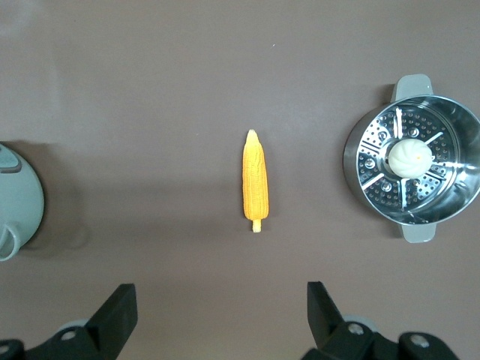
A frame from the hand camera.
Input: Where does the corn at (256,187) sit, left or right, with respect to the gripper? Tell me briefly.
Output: The corn at (256,187) is positioned to the gripper's right.
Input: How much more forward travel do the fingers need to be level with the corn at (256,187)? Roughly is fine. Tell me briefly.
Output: The along-axis distance from the fingertips to the corn at (256,187) works out to 41 centimetres.
